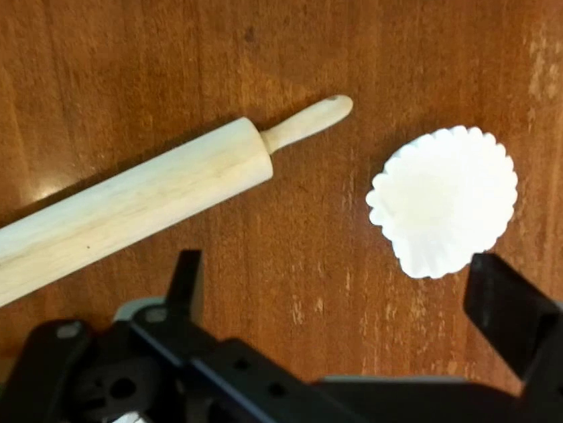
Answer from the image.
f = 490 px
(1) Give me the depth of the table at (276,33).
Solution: 17.0 inches.
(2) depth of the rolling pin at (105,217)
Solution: 14.7 inches.
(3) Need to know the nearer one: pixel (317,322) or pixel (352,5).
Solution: Pixel (352,5).
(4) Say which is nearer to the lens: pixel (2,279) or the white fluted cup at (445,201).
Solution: Pixel (2,279).
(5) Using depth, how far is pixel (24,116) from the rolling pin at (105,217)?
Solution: 4.4 inches.
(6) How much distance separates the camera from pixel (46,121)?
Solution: 15.5 inches.
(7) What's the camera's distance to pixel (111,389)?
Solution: 4.3 inches.
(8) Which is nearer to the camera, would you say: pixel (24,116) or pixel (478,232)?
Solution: Pixel (24,116).
